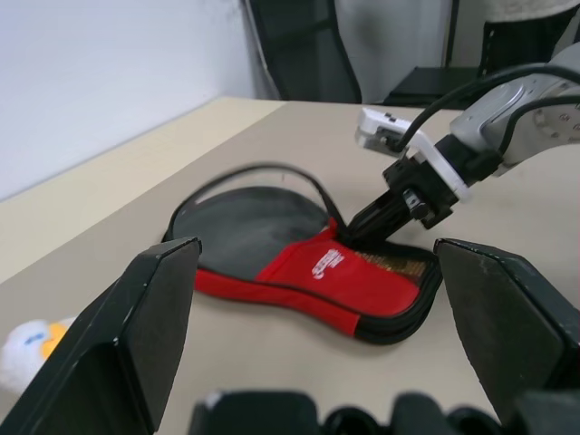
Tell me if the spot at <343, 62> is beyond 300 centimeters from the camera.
No.
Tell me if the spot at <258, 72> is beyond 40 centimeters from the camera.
Yes.
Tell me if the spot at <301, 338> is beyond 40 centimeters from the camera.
No.
